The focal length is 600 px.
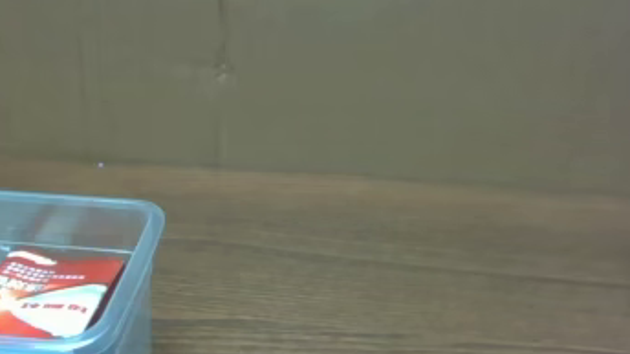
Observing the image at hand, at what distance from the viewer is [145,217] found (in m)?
0.33

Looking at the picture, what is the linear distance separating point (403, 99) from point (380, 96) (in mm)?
24

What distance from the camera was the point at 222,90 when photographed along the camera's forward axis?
0.62 metres

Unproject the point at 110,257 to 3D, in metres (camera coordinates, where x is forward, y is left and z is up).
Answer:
(0.348, 0.125, -0.049)

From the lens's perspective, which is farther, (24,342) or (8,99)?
(8,99)

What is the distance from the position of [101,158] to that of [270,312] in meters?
0.33

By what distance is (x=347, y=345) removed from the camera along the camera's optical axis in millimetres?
391

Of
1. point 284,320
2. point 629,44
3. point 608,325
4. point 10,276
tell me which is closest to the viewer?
point 10,276

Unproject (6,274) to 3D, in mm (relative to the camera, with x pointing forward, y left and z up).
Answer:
(315, 175, -55)

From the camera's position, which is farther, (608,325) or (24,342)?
(608,325)

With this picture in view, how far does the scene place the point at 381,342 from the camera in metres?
0.40

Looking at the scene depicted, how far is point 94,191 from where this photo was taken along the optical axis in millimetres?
569

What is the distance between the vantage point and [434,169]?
64.8 cm

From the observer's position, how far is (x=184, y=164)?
0.65 meters

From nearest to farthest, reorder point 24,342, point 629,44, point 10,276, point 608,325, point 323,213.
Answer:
point 24,342 → point 10,276 → point 608,325 → point 323,213 → point 629,44

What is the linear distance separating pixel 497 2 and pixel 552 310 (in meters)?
0.29

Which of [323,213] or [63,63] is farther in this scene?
[63,63]

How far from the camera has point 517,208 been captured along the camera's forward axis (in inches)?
23.68

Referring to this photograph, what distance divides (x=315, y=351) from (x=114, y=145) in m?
0.37

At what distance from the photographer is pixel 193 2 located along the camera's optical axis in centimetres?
58.2

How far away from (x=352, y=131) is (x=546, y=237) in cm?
20.9

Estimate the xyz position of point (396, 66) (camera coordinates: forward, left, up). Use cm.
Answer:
(60.6, -7.8, 10.8)

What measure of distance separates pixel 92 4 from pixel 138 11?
0.05 meters
